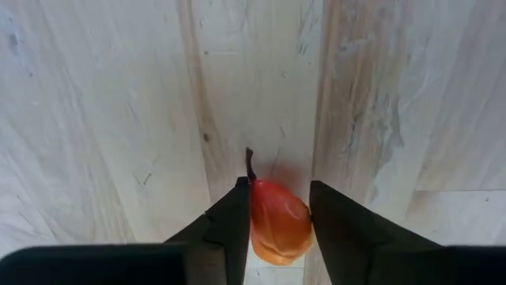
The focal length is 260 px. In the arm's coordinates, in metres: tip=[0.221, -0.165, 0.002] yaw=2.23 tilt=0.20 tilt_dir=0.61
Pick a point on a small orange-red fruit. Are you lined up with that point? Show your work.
Small orange-red fruit: pixel (278, 223)
Going straight down, the gripper lands at: (278, 189)
Offset right in the image ~ -0.001 m
Offset up in the image ~ -0.005 m
Image right, in the arm's axes = (cos(yaw), sin(yaw)) = (cos(2.23), sin(2.23)) = (-0.612, 0.790)
Image up, in the arm's axes = (-sin(yaw), cos(yaw)) = (-0.790, -0.612)
Move = offset right * image right + offset up * image up = -0.001 * (-0.612, 0.790) + (-0.005) * (-0.790, -0.612) = (0.005, 0.002) m
New position = tip + move = (0.221, -0.165) + (0.005, 0.002) = (0.226, -0.163) m
Distance to move = sqrt(0.005**2 + 0.002**2) = 0.005 m
Lined up (within 0.02 m)? 0.005 < 0.02, so yes
